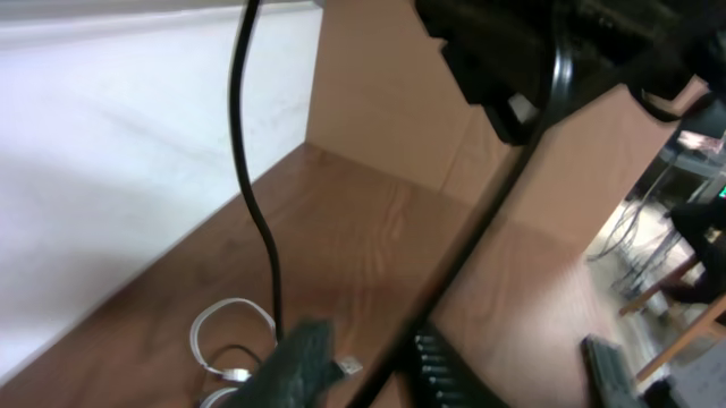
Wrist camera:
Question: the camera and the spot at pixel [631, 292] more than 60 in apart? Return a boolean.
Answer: true

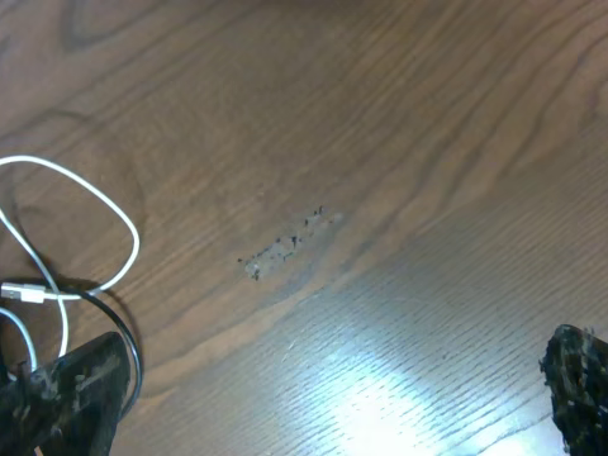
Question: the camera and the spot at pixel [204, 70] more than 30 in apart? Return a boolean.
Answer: false

